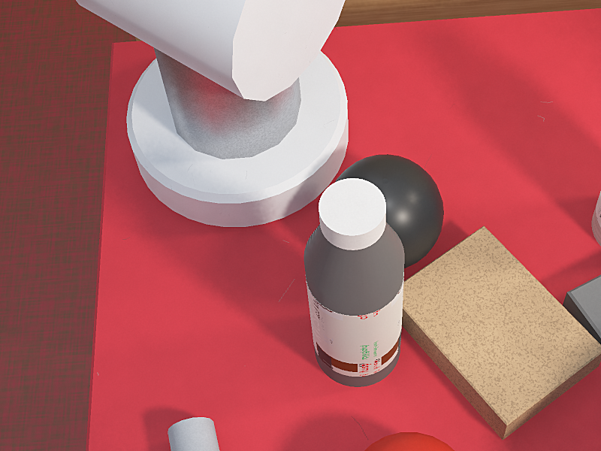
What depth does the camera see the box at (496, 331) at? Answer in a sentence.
The depth of the box at (496, 331) is 58.4 centimeters.
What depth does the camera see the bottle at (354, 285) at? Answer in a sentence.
The depth of the bottle at (354, 285) is 50.1 centimeters.
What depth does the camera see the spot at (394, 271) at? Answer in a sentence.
The depth of the spot at (394, 271) is 50.8 centimeters.
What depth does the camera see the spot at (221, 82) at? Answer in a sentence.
The depth of the spot at (221, 82) is 53.6 centimeters.
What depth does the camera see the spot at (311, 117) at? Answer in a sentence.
The depth of the spot at (311, 117) is 65.1 centimeters.
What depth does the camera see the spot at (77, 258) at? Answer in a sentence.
The depth of the spot at (77, 258) is 158.4 centimeters.
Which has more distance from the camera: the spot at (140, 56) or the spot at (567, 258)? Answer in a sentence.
Out of the spot at (567, 258) and the spot at (140, 56), the one further from the camera is the spot at (140, 56).
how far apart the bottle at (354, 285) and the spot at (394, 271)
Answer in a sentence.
The direct distance between the bottle at (354, 285) and the spot at (394, 271) works out to 2.1 centimeters.
